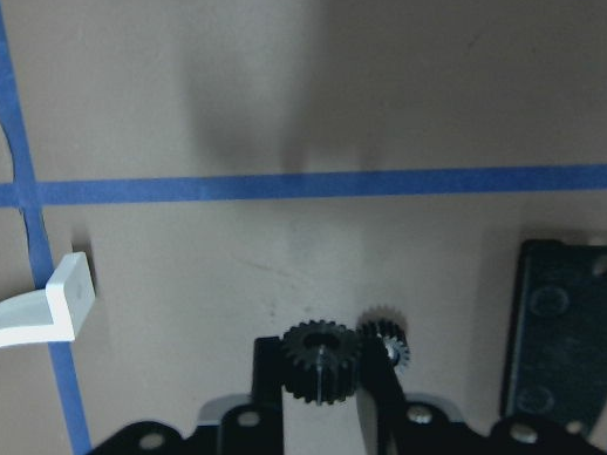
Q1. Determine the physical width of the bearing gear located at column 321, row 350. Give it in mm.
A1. 18

